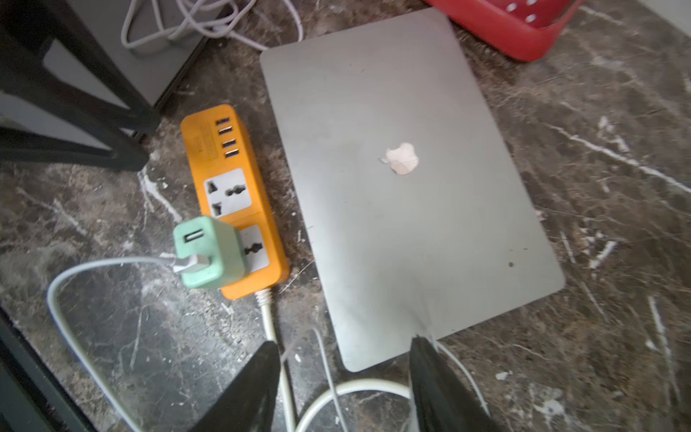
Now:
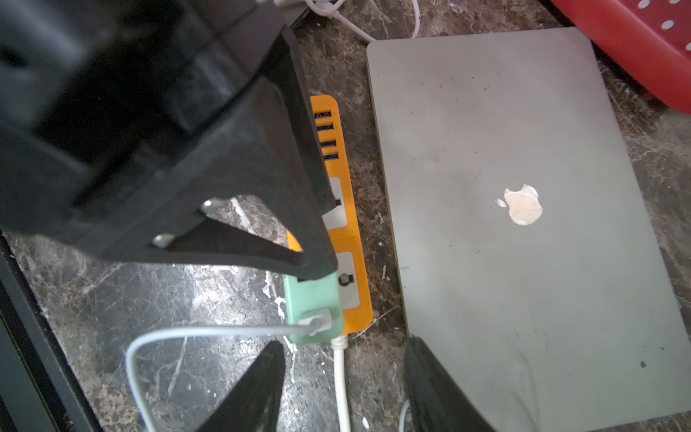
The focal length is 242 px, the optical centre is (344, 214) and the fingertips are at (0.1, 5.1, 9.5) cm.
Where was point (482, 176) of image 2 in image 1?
[367, 142]
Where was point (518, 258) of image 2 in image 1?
[402, 201]
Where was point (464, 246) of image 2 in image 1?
[357, 200]
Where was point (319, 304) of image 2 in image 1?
[197, 252]
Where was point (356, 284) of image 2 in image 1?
[265, 249]
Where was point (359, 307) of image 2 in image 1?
[268, 266]
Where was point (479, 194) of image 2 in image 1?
[365, 157]
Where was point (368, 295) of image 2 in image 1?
[275, 254]
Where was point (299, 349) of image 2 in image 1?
[236, 310]
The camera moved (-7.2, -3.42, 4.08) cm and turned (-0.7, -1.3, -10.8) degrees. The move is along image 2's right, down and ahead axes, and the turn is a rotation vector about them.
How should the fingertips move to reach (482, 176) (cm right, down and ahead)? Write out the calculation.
Same point in image 1: (367, 142)
Lens distortion: small
Corrected for the turn = (367, 142) rotated by (0.7, 1.3, 10.8) degrees = (386, 145)
Disparity in x = 386 - 482 = -96 px
Pixels from centre = 386 - 344 = 42 px
Depth = (focal length · move right - pixels from centre · move ahead) / disparity = (242 · (-7.2) - 42 · 4.08) / (-96) = (-1742.4 - 171.36) / (-96) = -1913.76 / (-96) = 19.9 cm
Right of the camera ≈ 11.4 cm
Down from the camera ≈ -2.9 cm
From the fingertips = (right, down, depth) - fingertips = (11.4, -2.9, 19.9) - (0.1, 5.1, 9.5) = (11.3, -8.0, 10.4) cm
Is that point where the fingertips would close? no
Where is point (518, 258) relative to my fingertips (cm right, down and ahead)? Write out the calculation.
Same point in image 1: (402, 201)
Lens distortion: small
Corrected for the turn = (402, 201) rotated by (0.7, 1.3, 10.8) degrees = (410, 210)
Disparity in x = 410 - 518 = -108 px
Pixels from centre = 410 - 344 = 66 px
Depth = (focal length · move right - pixels from centre · move ahead) / disparity = (242 · (-7.2) - 66 · 4.08) / (-108) = (-1742.4 - 269.28) / (-108) = -2011.68 / (-108) = 18.6 cm
Right of the camera ≈ 13.4 cm
Down from the camera ≈ 3.2 cm
From the fingertips = (right, down, depth) - fingertips = (13.4, 3.2, 18.6) - (0.1, 5.1, 9.5) = (13.3, -1.9, 9.1) cm
Is that point where the fingertips would close? no
